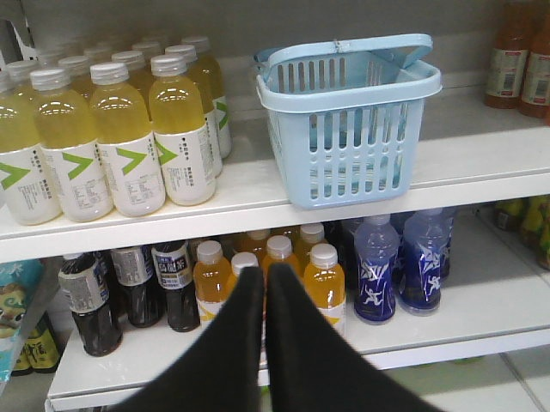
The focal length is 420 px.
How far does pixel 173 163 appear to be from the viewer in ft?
1.70

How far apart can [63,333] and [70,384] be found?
0.38 m

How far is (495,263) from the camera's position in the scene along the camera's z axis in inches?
33.44

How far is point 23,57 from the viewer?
2.469ft

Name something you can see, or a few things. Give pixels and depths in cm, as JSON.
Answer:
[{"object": "basket", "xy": [344, 154], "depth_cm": 48.2}]

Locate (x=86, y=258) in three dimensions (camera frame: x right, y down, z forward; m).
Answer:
(-0.279, 0.110, 0.668)

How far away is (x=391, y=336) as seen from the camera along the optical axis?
0.71 m

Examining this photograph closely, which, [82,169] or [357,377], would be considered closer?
[357,377]

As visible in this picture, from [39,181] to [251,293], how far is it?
1.639 feet

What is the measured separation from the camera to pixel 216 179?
24.40 inches

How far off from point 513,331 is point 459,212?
0.35 m

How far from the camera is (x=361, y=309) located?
29.19 inches

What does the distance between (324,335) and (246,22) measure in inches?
30.42

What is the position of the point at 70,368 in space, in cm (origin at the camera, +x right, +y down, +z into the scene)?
(-32.0, 29.7, 70.4)

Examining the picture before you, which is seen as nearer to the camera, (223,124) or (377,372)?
(377,372)

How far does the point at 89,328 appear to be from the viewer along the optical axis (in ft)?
2.29

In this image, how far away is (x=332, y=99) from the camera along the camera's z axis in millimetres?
424
